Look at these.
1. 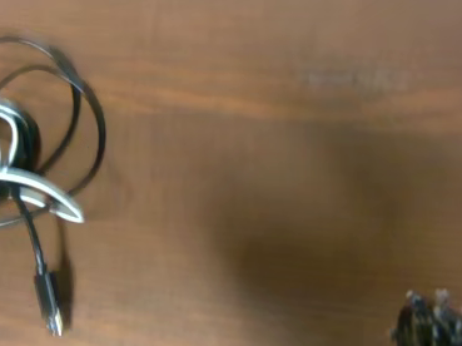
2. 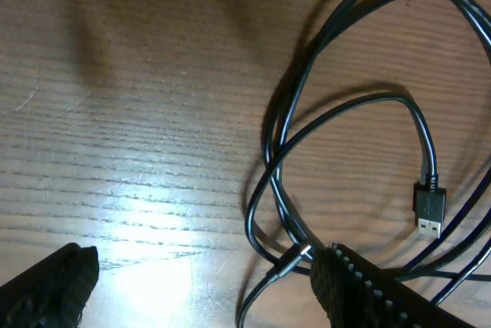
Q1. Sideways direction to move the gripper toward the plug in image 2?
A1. right

